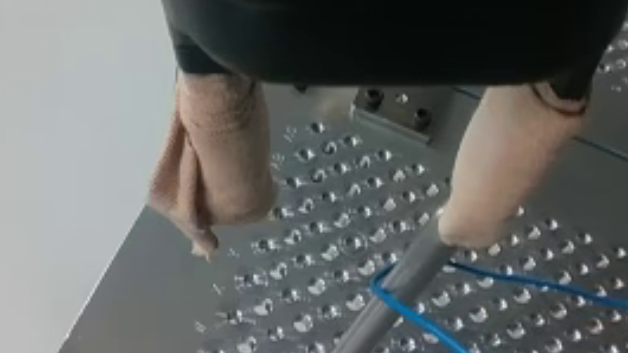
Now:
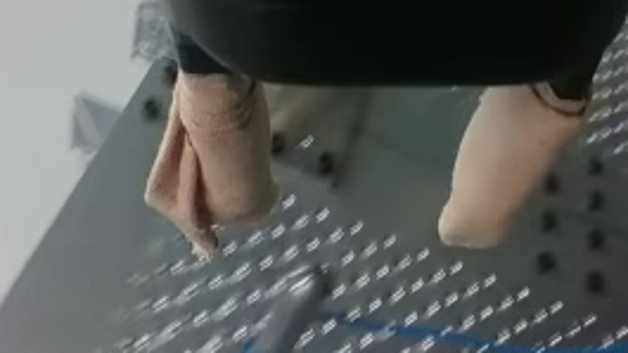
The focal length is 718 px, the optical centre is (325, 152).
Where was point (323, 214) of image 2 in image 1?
[419, 168]
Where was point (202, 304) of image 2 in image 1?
[307, 248]
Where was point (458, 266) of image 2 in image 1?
[553, 224]
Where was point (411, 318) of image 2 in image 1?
[509, 270]
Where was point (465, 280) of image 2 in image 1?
[562, 237]
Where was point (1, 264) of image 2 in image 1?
[122, 202]
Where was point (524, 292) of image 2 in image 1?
[621, 251]
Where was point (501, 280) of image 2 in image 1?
[597, 239]
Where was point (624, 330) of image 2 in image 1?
out of view
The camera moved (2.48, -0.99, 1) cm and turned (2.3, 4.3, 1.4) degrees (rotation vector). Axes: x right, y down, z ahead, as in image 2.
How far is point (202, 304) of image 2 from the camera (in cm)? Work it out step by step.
Match in image 1: (307, 248)
Lens distortion: small
Corrected for the turn = (307, 248) rotated by (-2.3, -4.3, -1.4) degrees = (255, 279)
Shift in x = 255 − 202 = 53 px
Pixels from centre = 255 − 325 = -70 px
Depth = (focal length × move right − pixels from centre × move ahead) ÷ shift = (718 × 2.48 − (-70) × 1) ÷ 53 = (1780.64 − (-70)) ÷ 53 = 1850.64 ÷ 53 = 34.9 cm
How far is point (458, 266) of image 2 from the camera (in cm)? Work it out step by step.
Match in image 1: (553, 224)
Lens distortion: small
Corrected for the turn = (553, 224) rotated by (-2.3, -4.3, -1.4) degrees = (498, 247)
Shift in x = 498 − 458 = 40 px
Pixels from centre = 498 − 325 = 173 px
Depth = (focal length × move right − pixels from centre × move ahead) ÷ shift = (718 × 2.48 − 173 × 1) ÷ 40 = (1780.64 − 173) ÷ 40 = 1607.64 ÷ 40 = 40.2 cm
